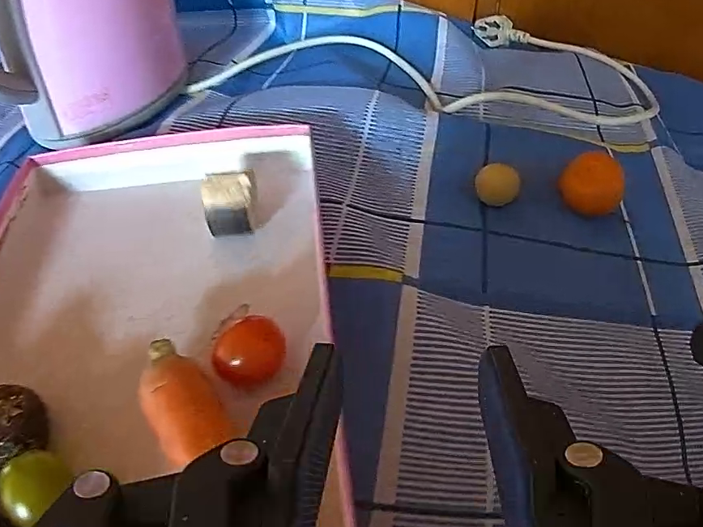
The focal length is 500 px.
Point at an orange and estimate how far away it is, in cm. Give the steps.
Location: (590, 184)
Edges: (577, 155), (606, 214)
Size in the image = √((606 − 577)² + (214 − 155)²) = 66 px
Real size ≈ 4.0 cm
Depth = focal length × real size ÷ size in the image = 500 × 4.0 ÷ 66 = 30.3 cm
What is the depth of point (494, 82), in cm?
38.5
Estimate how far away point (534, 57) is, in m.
0.413
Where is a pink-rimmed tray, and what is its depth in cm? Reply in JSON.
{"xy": [99, 257], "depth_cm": 22.9}
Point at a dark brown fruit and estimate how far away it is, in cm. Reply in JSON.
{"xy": [5, 421], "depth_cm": 13.6}
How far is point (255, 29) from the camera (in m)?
0.436
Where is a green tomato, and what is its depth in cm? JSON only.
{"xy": [36, 476], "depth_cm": 12.1}
